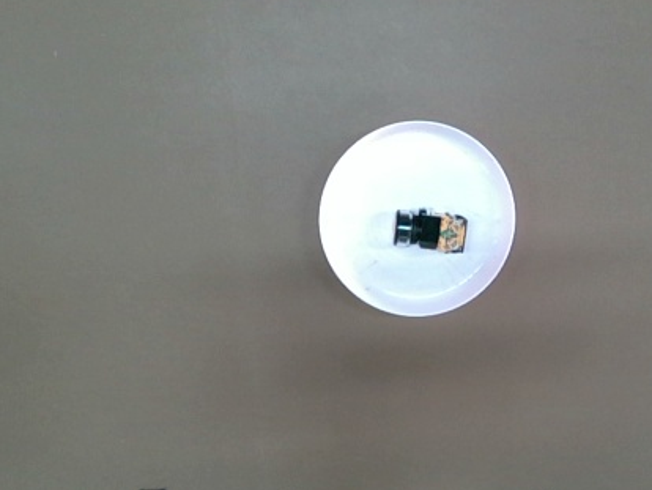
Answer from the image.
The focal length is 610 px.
Please report the distance between the lens and the surface at <355, 122>. Report lengths in centimeters. Just the number.
58.3
What's the range from the camera to the surface at <487, 11>? Report lengths in centimeters. Just the number.
55.4
Tell me how far into the scene the surface at <470, 249> sits, measured from the camera. Report lengths in centimeters. Just the number.
58.8
Could you estimate how far the surface at <446, 3> is from the camera? Report lengths in centimeters. Just the number.
55.7
I'm wondering how far the surface at <446, 3> is from the surface at <487, 11>. Report lengths in centimeters. Just the number.
3.8
